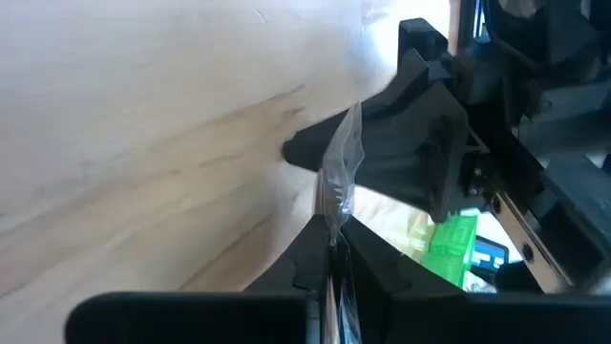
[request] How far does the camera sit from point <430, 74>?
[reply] Roughly 14.6 centimeters.
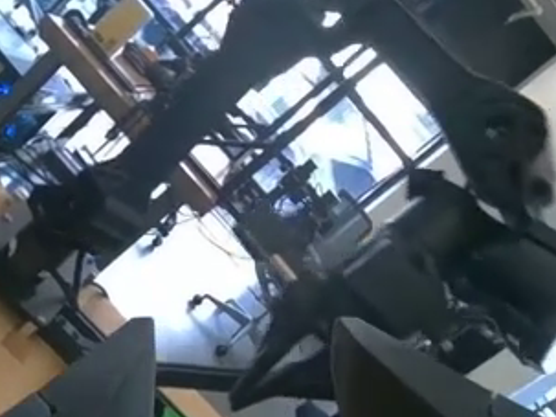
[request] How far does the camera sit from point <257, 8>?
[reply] Roughly 53.9 centimeters.
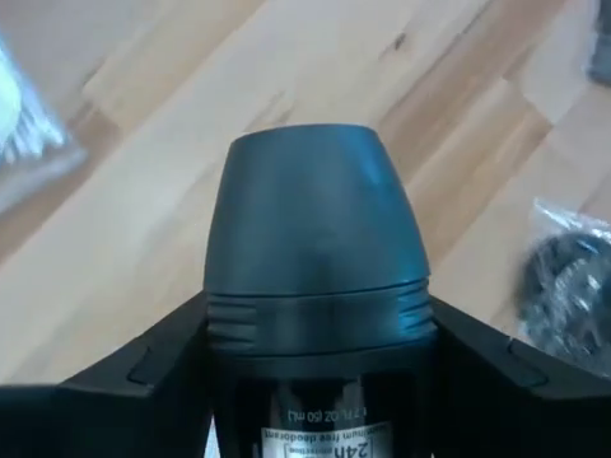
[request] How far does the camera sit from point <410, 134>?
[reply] Roughly 24.3 centimeters.
